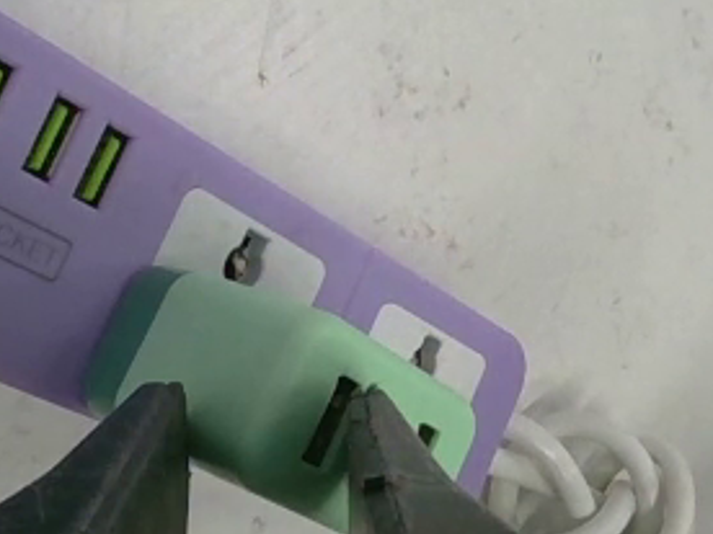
What distance is there between the point at (275, 42) and the mint-green block plug at pixel (272, 383)? Reply in plain English. The distance of the point at (275, 42) from the mint-green block plug at pixel (272, 383) is about 3.9 in.
Please tell me whether the point at (275, 42) or the mint-green block plug at pixel (272, 383) is farther from the camera. Reply in plain English. In this photo, of the point at (275, 42) and the mint-green block plug at pixel (272, 383), the more distant one is the point at (275, 42).
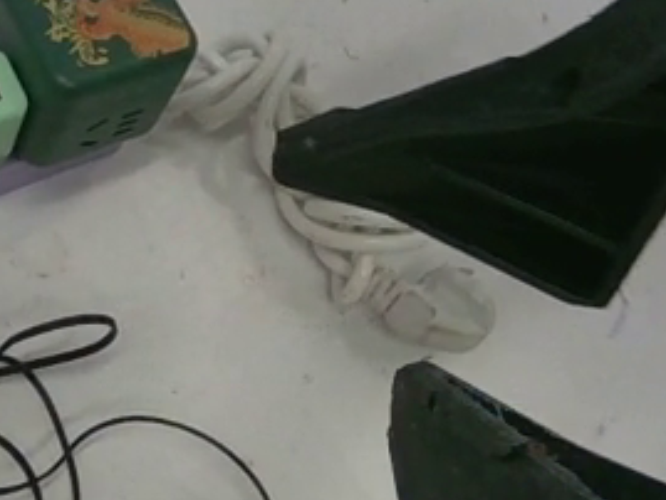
What distance is there between the point at (1, 105) and the dark green cube socket at pixel (90, 40)? Reply in plain English. The distance of the point at (1, 105) from the dark green cube socket at pixel (90, 40) is about 1.4 in.
Please tell me whether the point at (318, 30) or the dark green cube socket at pixel (90, 40) is farther from the camera. Reply in plain English. In this photo, of the point at (318, 30) and the dark green cube socket at pixel (90, 40), the more distant one is the point at (318, 30).
